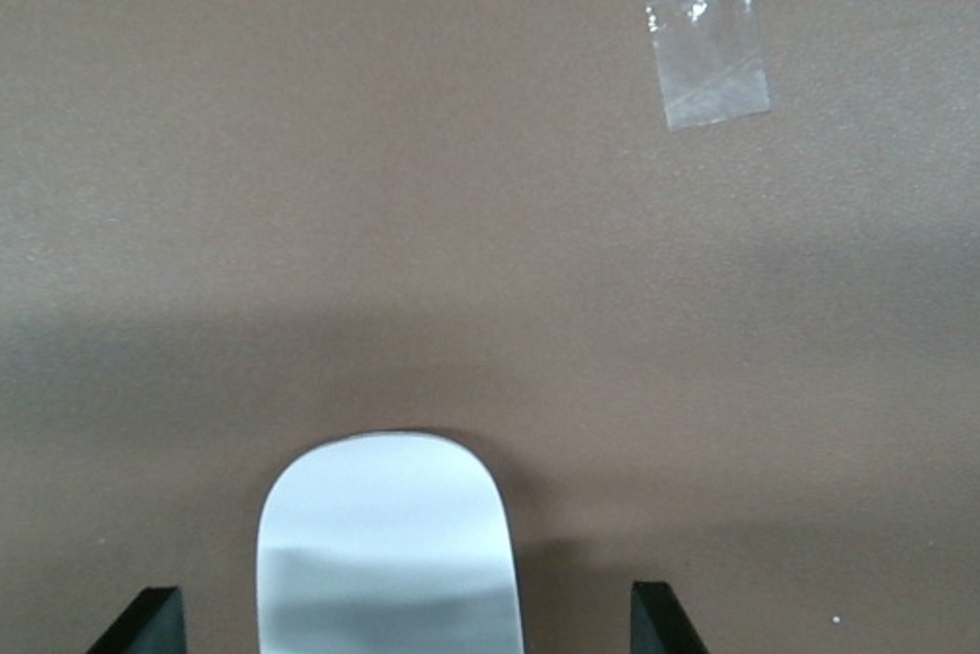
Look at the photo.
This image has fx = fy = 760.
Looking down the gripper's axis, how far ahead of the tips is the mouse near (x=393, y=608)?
0.3 inches
